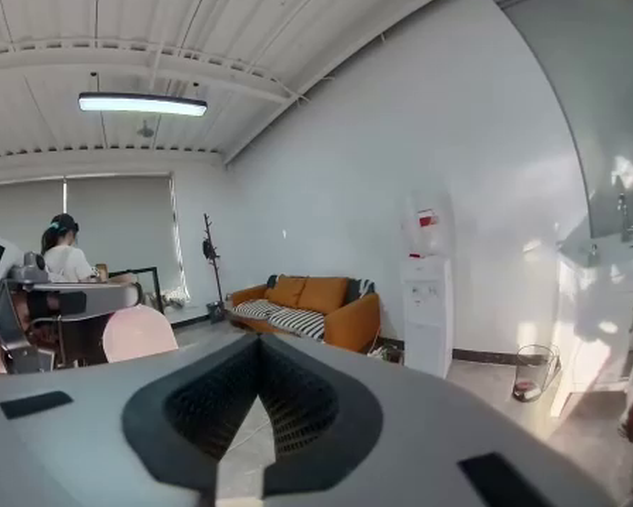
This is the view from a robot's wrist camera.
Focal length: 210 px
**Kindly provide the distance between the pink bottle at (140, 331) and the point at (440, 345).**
5.5 feet

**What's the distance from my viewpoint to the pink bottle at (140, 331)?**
0.5 feet

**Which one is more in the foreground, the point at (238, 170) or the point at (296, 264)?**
The point at (296, 264)

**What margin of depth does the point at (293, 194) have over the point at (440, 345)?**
3.7 feet

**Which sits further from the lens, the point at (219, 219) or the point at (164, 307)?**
The point at (219, 219)

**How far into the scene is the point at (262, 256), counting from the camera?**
10.3 feet

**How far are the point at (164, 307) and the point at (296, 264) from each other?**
6.9 feet

